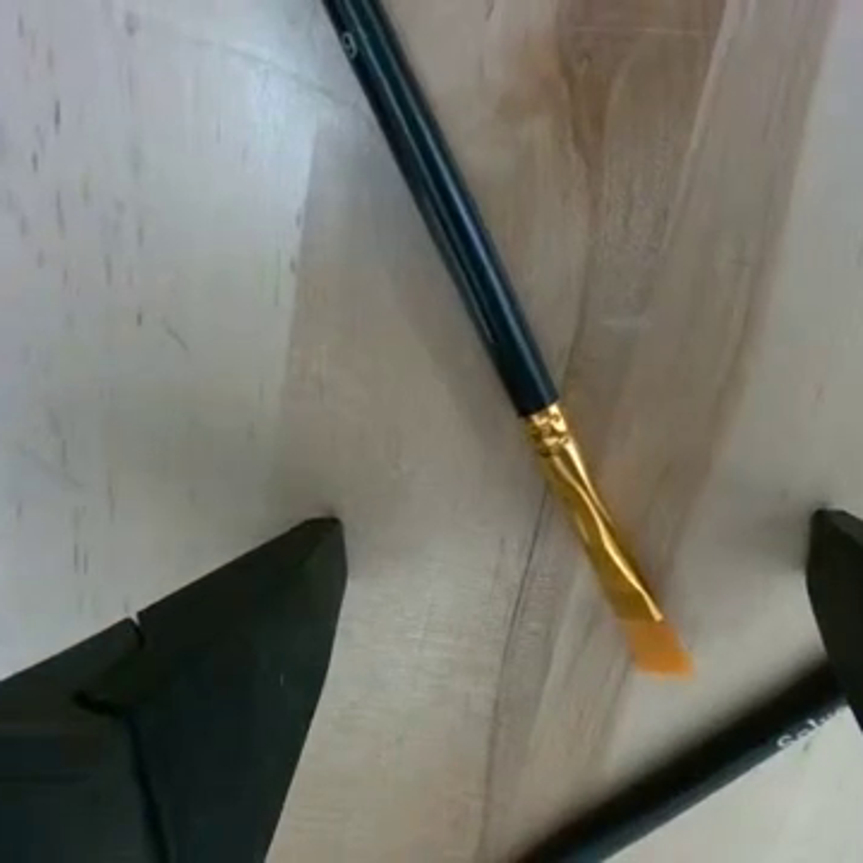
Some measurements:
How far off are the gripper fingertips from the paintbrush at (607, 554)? 6 millimeters, roughly.
